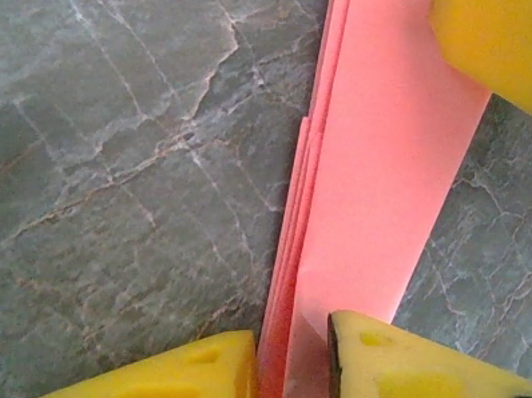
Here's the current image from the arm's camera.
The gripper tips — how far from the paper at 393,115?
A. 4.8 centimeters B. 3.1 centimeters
A
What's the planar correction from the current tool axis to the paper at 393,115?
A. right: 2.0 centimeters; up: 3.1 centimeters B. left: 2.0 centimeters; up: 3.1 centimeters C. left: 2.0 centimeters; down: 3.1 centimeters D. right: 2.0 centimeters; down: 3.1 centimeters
A
